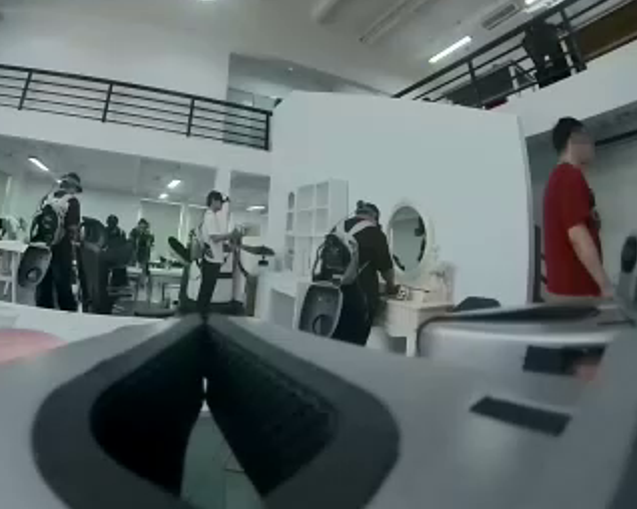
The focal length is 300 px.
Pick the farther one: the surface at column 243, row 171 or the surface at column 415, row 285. the surface at column 243, row 171
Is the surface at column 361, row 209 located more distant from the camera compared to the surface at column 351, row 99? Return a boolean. false
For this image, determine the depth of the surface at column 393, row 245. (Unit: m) 2.98 m
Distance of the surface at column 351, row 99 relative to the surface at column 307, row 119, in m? 0.95 m
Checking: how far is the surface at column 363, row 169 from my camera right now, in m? 3.30 m
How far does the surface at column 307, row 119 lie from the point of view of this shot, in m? 4.16 m
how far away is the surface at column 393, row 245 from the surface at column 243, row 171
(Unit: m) 2.99 m
